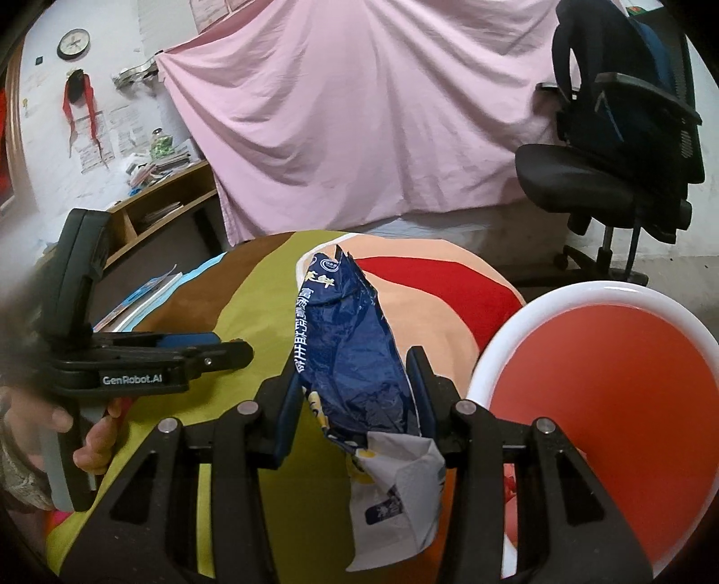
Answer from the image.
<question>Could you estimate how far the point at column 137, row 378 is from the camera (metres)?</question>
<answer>0.097 m</answer>
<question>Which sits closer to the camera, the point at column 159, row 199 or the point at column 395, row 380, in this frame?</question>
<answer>the point at column 395, row 380</answer>
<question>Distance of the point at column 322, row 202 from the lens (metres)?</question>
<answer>1.039 m</answer>
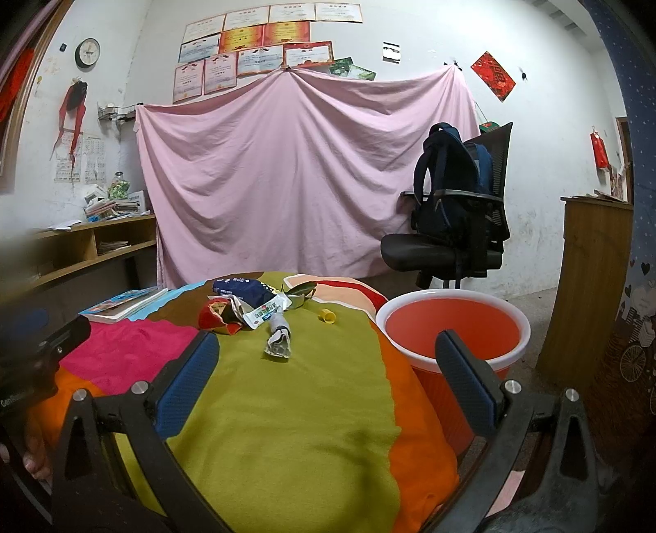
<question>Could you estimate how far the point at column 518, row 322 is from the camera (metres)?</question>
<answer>0.324 m</answer>
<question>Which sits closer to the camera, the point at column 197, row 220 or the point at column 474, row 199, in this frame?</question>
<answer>the point at column 474, row 199</answer>
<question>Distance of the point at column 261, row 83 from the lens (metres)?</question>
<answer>1.057 m</answer>
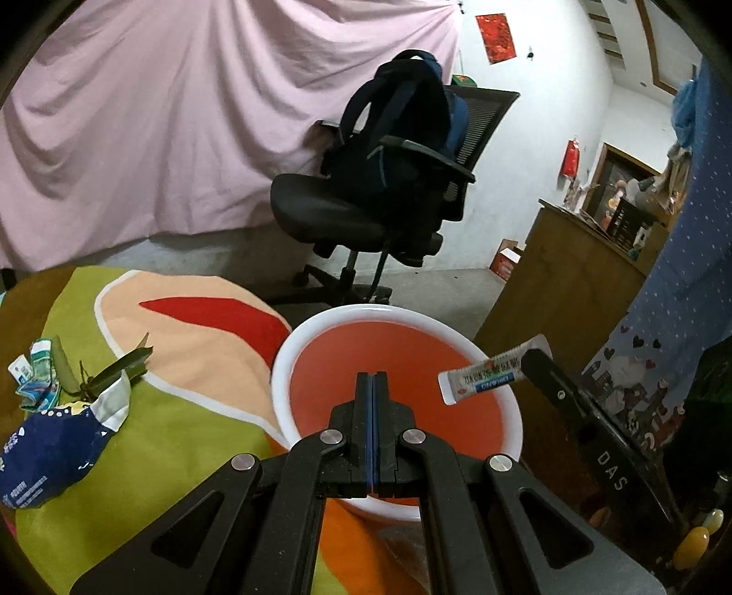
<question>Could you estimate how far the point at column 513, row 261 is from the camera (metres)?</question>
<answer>2.086 m</answer>
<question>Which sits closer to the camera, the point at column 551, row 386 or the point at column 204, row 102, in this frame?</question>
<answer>the point at column 551, row 386</answer>
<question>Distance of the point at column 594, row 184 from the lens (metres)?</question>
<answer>2.462 m</answer>
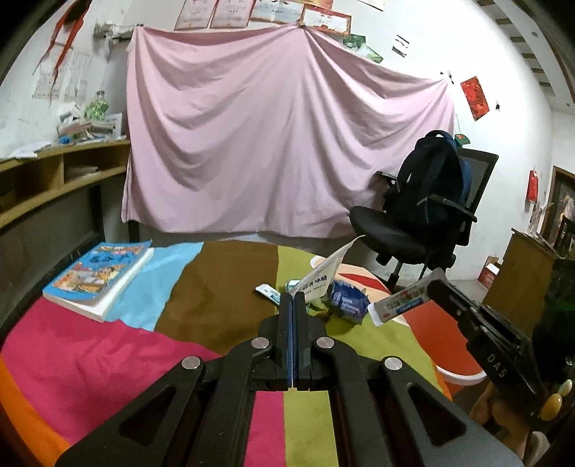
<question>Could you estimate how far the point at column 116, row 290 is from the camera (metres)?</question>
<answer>0.238 m</answer>
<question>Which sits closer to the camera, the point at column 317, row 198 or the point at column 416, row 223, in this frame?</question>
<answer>the point at column 416, row 223</answer>
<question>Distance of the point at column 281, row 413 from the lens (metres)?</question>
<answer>0.149 m</answer>
